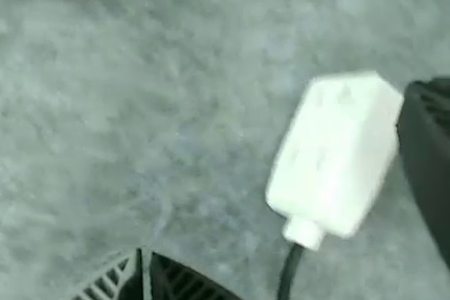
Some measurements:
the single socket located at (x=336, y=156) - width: 37 mm
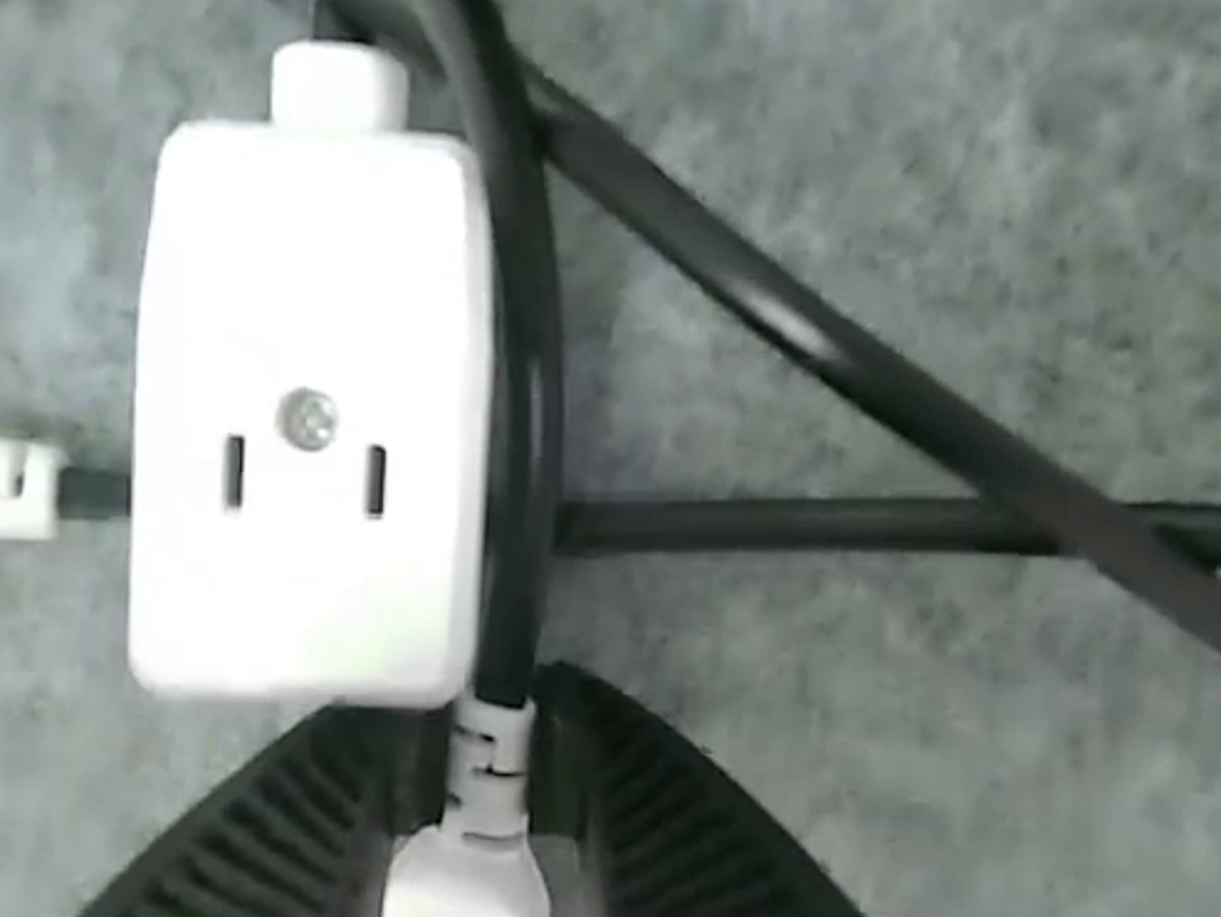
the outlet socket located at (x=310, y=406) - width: 30 mm
